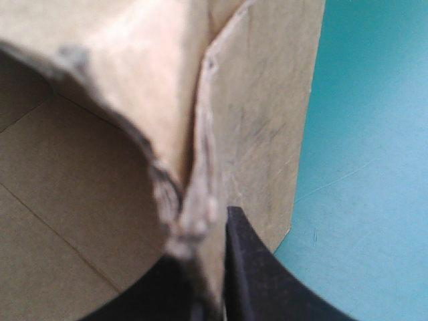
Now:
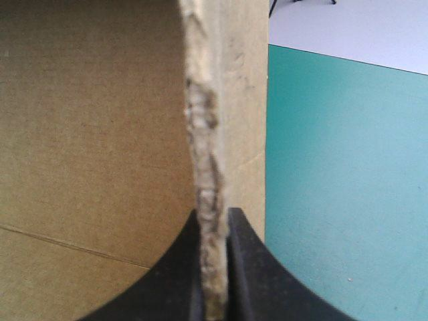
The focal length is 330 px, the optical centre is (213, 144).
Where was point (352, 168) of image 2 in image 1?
[402, 77]
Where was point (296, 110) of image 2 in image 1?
out of view
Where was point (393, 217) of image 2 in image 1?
out of view
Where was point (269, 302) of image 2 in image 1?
on the gripper
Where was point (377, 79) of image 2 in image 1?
out of view
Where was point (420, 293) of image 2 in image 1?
out of view
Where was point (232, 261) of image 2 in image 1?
on the gripper
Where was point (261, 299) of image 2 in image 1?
on the gripper
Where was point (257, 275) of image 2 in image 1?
on the gripper
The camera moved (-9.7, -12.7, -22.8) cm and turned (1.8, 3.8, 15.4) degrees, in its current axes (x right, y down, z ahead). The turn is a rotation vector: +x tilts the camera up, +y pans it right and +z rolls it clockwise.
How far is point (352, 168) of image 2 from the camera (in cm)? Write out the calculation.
In image 1: (402, 77)
Lens distortion: small
Corrected for the turn = (402, 77) rotated by (-1.8, -3.8, -15.4) degrees = (351, 47)
Parallax in y = 47 − 168 = -121 px
Pixels from centre = 47 − 144 = -97 px
Depth = (focal length × move down − pixels from centre × move ahead) ÷ parallax = (330 × (-12.7) − (-97) × (-22.8)) ÷ (-121) = (-4191 − 2211.6) ÷ (-121) = -6402.6 ÷ (-121) = 52.9 cm
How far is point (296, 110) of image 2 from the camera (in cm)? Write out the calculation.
In image 1: out of view, so can't triangulate
Depth ≈ 61.6 cm
